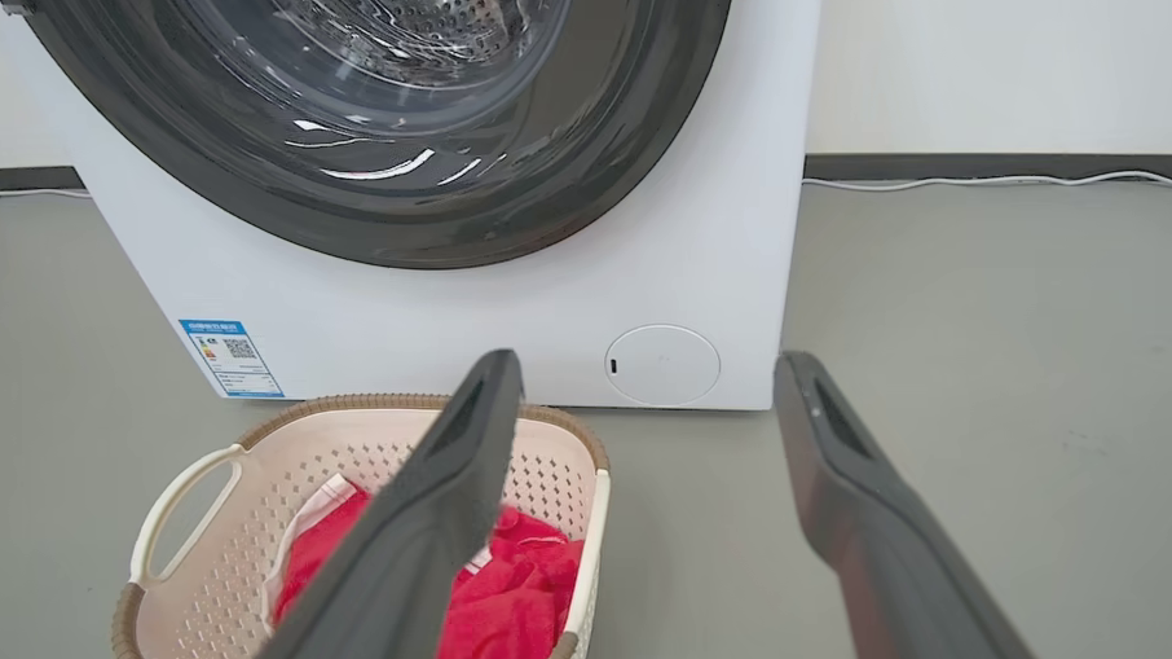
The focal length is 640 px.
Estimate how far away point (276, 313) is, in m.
0.598
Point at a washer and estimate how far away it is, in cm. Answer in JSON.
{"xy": [410, 33], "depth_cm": 46.2}
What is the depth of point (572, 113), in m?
0.432
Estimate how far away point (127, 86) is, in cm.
45.6
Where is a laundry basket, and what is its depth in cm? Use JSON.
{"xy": [186, 638], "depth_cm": 42.0}
